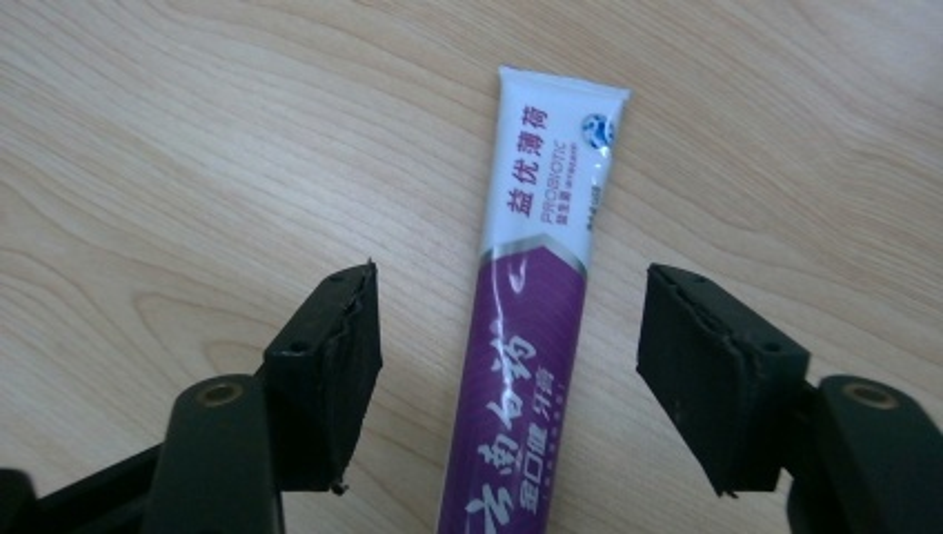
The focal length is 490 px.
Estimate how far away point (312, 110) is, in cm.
17.3
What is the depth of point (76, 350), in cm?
15.5
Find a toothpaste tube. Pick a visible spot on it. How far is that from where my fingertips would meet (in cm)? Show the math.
Where the fingertips would meet: at (508, 295), depth ≈ 11.2 cm
Toothpaste tube: at (561, 112), depth ≈ 16.2 cm
Forward = object depth - fingertip depth = 16.2 - 11.2 = 5.0 cm
Right of the fingertips ≈ 2.2 cm
Down from the fingertips ≈ -5.8 cm
Total distance = sqrt(forward^2 + right^2 + down^2) = sqrt(5.0^2 + 2.2^2 + (-5.8)^2) = 8.0 cm
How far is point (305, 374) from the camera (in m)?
0.068
